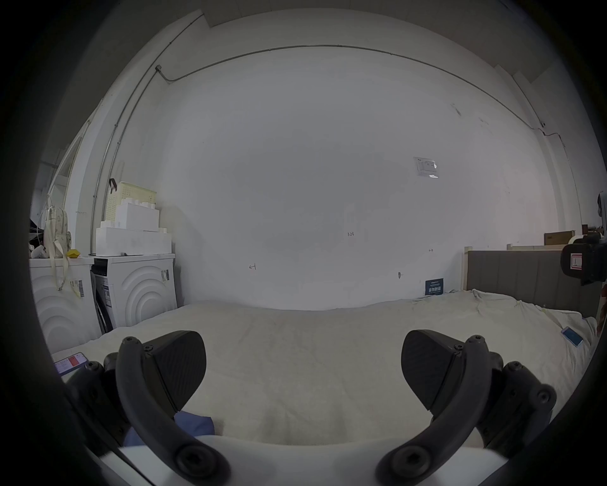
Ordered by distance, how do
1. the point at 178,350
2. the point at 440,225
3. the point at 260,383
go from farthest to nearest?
the point at 440,225 > the point at 260,383 > the point at 178,350

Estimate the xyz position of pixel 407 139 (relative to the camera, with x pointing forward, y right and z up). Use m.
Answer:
(1.113, 0.816, 0.826)

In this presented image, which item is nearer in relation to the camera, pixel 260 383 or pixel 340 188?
pixel 260 383

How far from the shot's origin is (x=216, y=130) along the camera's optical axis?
47.51 inches

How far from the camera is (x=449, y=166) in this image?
1086 mm

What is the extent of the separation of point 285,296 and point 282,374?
0.702 m

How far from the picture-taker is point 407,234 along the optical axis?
1.097m

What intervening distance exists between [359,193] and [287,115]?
2.736ft

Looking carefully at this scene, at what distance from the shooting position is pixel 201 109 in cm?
122.7

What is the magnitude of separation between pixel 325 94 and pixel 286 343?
5.694ft

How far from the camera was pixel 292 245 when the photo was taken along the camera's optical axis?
113.8cm

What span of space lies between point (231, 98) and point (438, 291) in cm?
237.4

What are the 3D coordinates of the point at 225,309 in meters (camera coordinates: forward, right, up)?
(0.974, -0.473, -0.399)

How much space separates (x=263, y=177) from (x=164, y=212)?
36.35 inches

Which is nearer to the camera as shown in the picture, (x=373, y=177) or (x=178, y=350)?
(x=178, y=350)

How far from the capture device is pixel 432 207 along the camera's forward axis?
1.091 m

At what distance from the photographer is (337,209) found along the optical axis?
113.0cm

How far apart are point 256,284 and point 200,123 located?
1.516 m

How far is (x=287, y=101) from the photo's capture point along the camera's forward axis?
1175 mm

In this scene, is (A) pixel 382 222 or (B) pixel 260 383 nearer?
(B) pixel 260 383

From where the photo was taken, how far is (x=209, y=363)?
432mm

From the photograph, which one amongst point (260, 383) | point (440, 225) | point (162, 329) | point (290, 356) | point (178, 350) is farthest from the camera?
point (440, 225)

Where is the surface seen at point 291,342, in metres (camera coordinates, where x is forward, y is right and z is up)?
(0.625, -0.049, -0.383)
